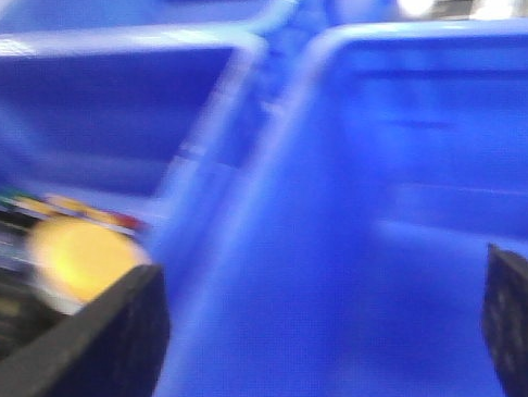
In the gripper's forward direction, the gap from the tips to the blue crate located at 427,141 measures 27.5 cm.
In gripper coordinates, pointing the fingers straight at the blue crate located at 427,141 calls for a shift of 8.3 cm right and 6.2 cm down.
